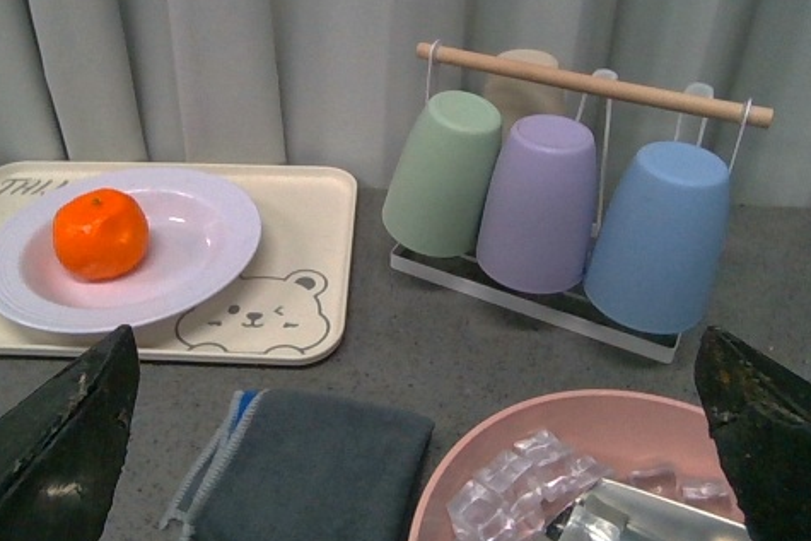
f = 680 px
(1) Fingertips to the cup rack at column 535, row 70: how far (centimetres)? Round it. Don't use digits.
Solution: forty-four centimetres
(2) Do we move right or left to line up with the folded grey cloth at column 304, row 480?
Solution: left
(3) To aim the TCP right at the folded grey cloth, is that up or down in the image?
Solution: down
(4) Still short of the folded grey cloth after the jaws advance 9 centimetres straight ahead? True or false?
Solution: true
